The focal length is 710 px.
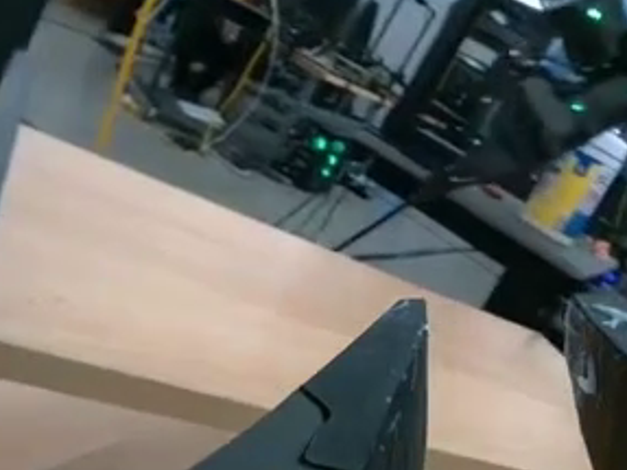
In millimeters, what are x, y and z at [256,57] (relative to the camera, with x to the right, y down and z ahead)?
(-369, -1198, 4841)

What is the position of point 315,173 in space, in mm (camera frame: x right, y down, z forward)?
(29, -415, 4816)

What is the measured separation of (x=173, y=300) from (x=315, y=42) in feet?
16.294

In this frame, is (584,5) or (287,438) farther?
(584,5)

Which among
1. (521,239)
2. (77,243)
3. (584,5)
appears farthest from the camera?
(521,239)

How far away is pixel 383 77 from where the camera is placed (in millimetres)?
5256

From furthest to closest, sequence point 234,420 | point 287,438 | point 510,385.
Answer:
point 510,385 → point 234,420 → point 287,438

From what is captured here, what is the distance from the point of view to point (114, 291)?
0.914 feet

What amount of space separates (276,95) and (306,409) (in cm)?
492.5

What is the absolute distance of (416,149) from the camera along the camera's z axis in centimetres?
119.7

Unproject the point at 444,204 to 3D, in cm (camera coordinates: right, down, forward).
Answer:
(21.5, -5.0, 113.7)

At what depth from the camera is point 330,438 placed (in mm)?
66

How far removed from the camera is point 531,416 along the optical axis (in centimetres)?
37.6

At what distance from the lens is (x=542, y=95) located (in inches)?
23.00

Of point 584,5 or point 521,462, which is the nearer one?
point 521,462

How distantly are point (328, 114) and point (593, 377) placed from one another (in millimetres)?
4908

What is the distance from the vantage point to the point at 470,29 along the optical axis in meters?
1.217

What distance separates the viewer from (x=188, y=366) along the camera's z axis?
0.841 ft

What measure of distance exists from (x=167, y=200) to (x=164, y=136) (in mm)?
4275

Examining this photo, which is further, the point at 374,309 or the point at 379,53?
the point at 379,53

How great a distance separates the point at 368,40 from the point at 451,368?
504.6 cm

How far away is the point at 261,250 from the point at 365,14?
5.011 meters

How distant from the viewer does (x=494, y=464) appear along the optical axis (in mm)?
303
